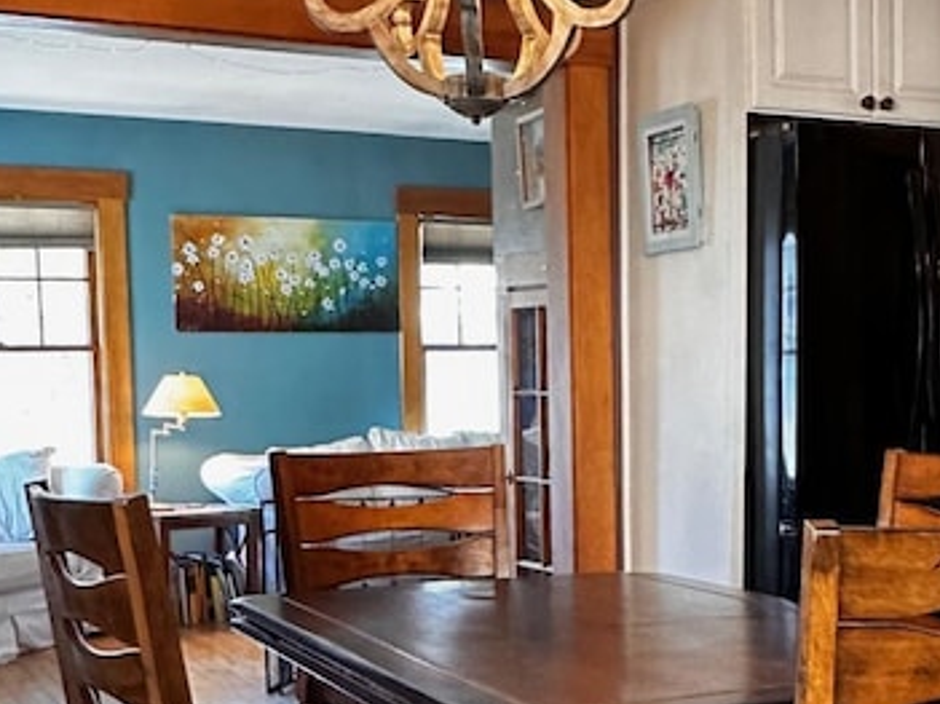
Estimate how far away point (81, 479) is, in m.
7.078
